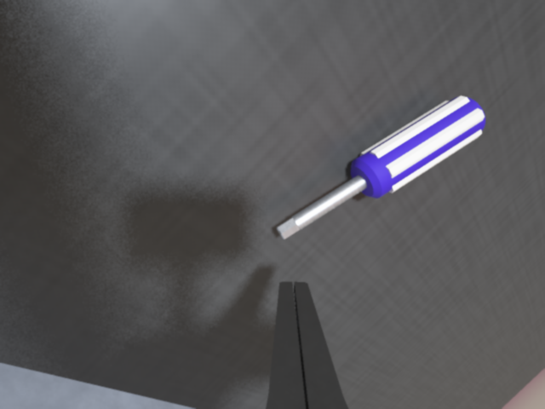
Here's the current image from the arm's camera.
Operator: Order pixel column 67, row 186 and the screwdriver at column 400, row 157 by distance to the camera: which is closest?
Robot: Pixel column 67, row 186.
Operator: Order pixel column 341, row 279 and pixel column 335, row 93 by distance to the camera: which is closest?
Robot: Pixel column 335, row 93.
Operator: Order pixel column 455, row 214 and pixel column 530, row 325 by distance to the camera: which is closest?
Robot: Pixel column 455, row 214.
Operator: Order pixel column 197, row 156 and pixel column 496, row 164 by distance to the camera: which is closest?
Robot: Pixel column 197, row 156.
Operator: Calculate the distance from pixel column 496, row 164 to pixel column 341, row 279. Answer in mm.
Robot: Approximately 149 millimetres.
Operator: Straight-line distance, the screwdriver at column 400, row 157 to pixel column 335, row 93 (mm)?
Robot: Approximately 48 millimetres.
